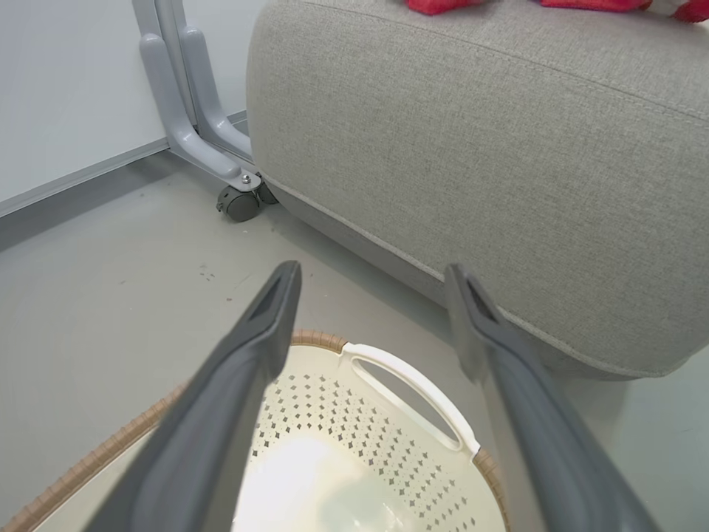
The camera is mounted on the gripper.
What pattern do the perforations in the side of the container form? Rows of small diamond-like holes
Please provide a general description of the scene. The photograph looks down past two dark gripper fingers towards an off-white perforated basket on a grey floor. A grey upholstered piece of furniture stands behind it, with some red items partly visible on top. At the upper left, a white panel is accompanied by a grey frame on wheels.
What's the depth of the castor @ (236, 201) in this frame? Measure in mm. about 568mm
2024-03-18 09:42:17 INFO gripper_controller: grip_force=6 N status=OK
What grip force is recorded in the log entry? The recorded grip force is 6 N.
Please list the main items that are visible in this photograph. Basket, upholstered furniture, wheeled frame, white panel, red items, gripper fingers
